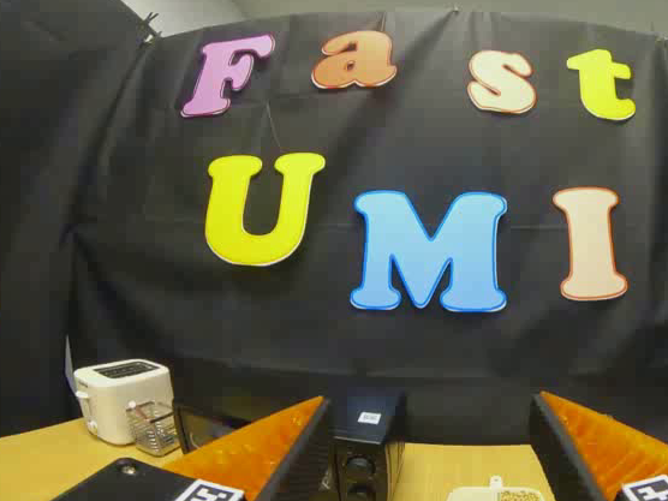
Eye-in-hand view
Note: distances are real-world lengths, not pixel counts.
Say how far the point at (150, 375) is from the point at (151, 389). Roughly 3.4 cm.
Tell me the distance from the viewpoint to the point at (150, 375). Roughly 71.2 cm.
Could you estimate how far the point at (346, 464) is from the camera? Roughly 42.6 cm.
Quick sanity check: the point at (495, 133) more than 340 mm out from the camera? Yes.
